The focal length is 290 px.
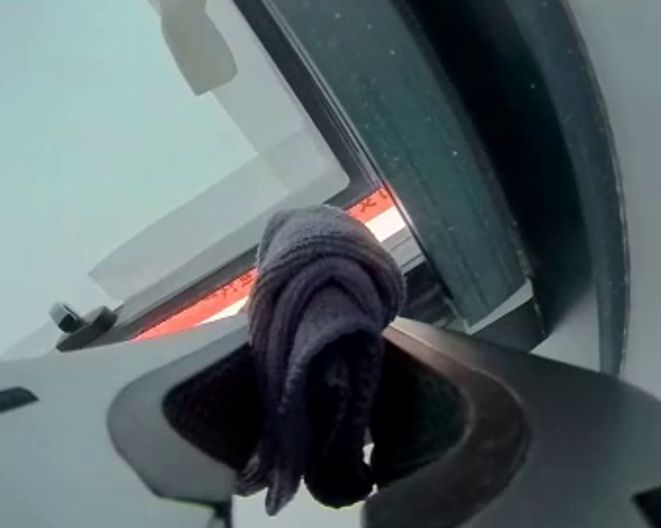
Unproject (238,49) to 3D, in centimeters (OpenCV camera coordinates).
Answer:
(-8.0, -17.5, 19.6)

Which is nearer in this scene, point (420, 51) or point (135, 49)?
point (420, 51)

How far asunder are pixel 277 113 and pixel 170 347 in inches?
9.06

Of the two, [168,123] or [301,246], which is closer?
[301,246]

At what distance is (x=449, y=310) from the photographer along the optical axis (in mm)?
130

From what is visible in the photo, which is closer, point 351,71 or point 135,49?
point 351,71

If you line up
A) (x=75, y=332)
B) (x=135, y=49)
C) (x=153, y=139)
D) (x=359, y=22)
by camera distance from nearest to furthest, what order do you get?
(x=359, y=22) < (x=135, y=49) < (x=153, y=139) < (x=75, y=332)

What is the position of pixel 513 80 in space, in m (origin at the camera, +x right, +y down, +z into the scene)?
(0.050, -0.046, 0.060)

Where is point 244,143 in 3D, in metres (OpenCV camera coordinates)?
(-0.083, -0.112, 0.257)

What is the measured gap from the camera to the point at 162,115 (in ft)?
0.747

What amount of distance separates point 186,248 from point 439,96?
311 mm

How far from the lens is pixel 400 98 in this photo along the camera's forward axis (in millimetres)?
72

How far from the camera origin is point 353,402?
0.097 meters

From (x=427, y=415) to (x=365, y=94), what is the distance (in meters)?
0.093

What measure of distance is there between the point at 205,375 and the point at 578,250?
11.9 cm

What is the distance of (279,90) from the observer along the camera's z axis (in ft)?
0.758

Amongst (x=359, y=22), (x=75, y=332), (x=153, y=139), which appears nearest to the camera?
(x=359, y=22)

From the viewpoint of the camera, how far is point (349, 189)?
0.843 ft

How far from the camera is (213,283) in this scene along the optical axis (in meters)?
0.295

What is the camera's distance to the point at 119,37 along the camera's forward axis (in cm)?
17.7

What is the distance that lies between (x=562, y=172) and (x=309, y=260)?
7.8cm

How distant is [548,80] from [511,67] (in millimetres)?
11

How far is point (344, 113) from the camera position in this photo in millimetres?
73
